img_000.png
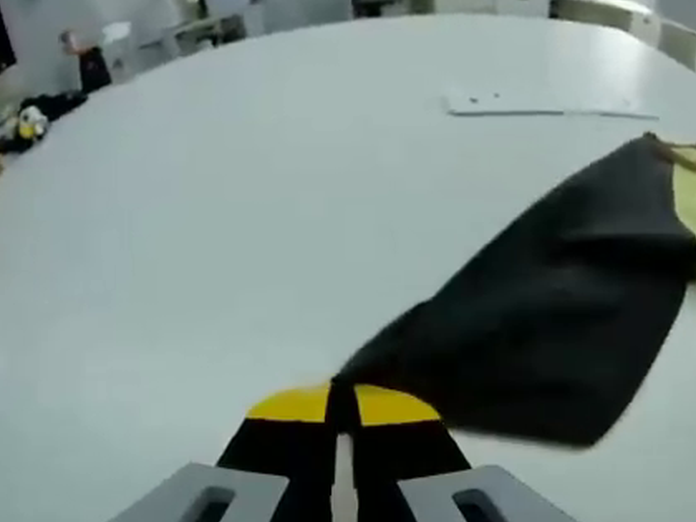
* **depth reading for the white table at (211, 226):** 24cm.
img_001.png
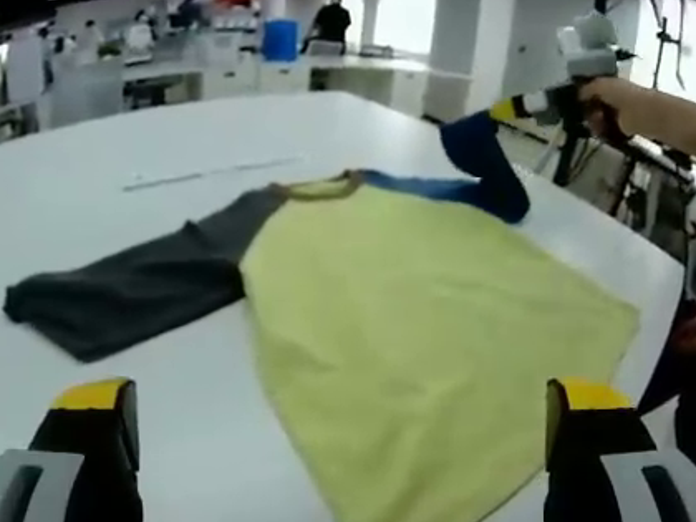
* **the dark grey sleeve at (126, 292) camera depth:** 26cm.
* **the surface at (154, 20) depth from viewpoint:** 445cm.
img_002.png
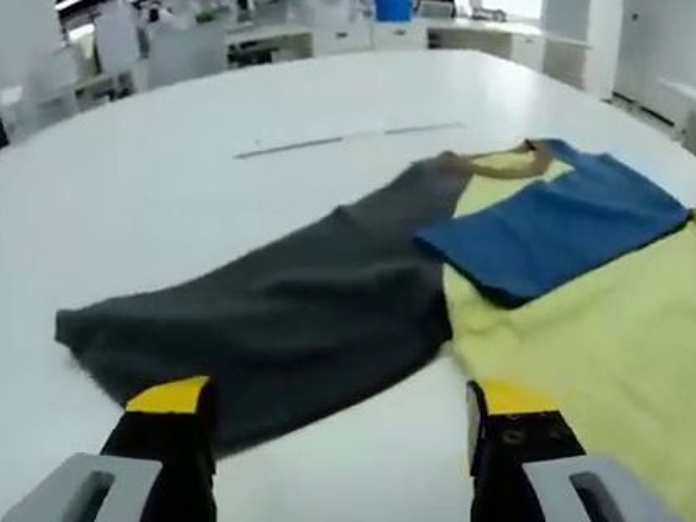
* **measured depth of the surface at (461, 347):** 17cm.
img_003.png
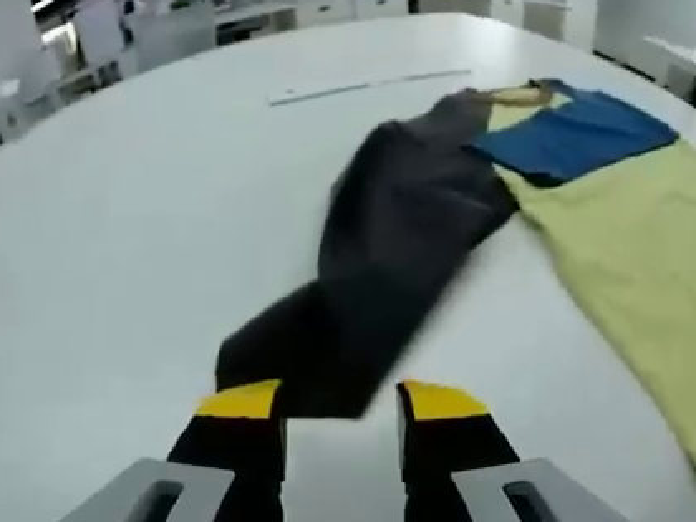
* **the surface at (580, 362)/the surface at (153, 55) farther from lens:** The surface at (153, 55).
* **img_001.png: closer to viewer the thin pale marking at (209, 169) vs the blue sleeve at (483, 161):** The blue sleeve.
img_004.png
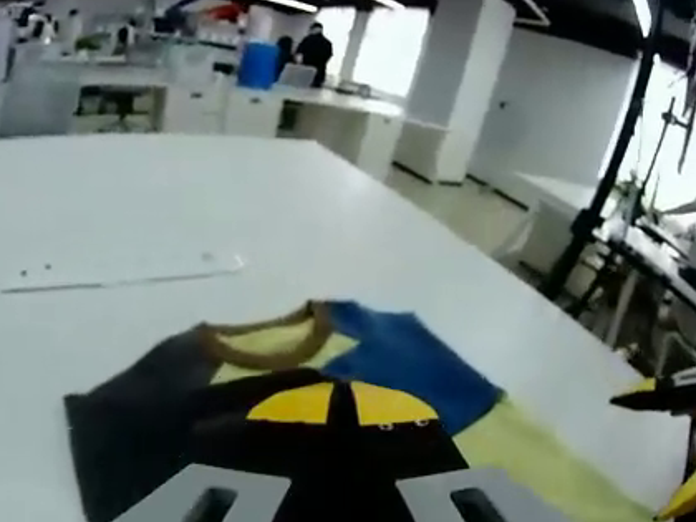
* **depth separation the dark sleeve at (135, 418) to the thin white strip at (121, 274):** 12cm.
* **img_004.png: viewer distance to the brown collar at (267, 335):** 32cm.
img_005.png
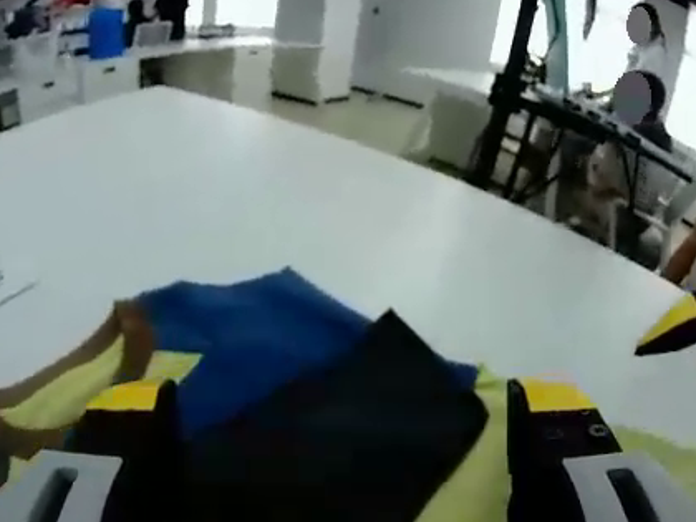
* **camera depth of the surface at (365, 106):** 392cm.
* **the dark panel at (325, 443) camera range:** 15cm.
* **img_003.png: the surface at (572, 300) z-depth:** 16cm.
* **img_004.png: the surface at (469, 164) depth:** 479cm.
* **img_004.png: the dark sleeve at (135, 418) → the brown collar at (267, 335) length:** 15cm.
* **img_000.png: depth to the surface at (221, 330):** 18cm.
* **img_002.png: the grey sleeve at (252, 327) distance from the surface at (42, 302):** 20cm.
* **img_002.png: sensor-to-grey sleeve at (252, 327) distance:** 18cm.
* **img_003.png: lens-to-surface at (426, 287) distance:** 17cm.
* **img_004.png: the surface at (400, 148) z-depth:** 420cm.
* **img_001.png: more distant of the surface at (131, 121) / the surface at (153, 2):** The surface at (153, 2).
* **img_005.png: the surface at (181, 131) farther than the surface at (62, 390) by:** 34cm.
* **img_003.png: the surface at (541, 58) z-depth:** 50cm.
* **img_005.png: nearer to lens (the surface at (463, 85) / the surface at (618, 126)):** The surface at (618, 126).
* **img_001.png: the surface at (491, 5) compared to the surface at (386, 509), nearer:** The surface at (386, 509).
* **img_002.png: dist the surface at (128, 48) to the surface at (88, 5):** 430cm.
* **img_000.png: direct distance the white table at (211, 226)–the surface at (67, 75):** 117cm.
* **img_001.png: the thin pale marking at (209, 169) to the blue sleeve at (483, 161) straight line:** 40cm.
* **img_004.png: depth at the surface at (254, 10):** 493cm.
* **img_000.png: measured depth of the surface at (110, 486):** 12cm.
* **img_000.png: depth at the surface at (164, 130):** 40cm.
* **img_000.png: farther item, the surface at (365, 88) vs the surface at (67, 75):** The surface at (67, 75).
